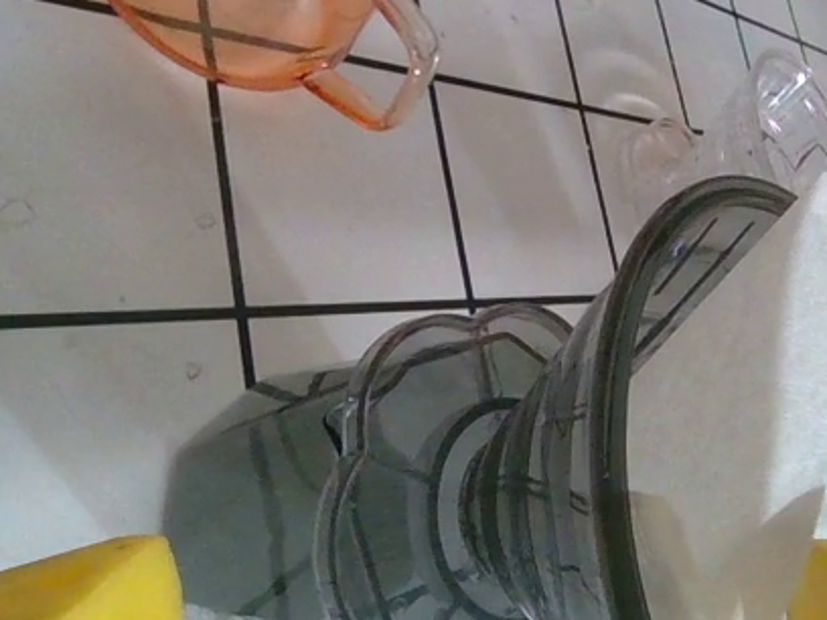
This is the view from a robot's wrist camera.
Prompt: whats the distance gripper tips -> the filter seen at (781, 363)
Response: 4.5 cm

